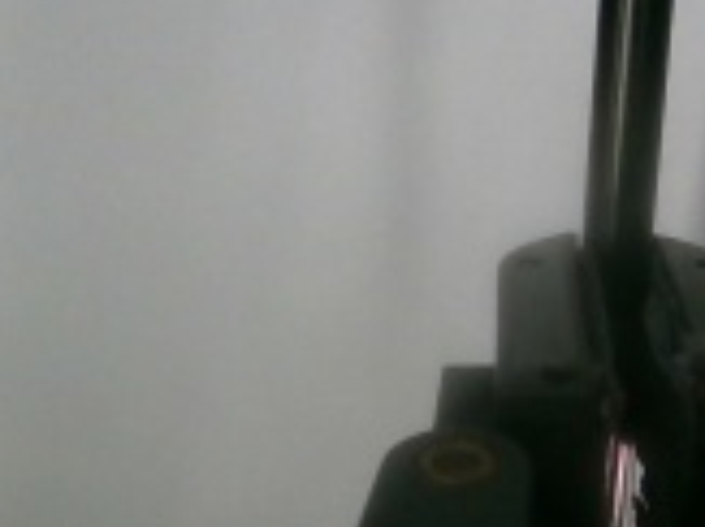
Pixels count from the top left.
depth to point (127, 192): 0.189 metres
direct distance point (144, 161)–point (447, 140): 0.058 metres
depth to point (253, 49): 0.178 metres
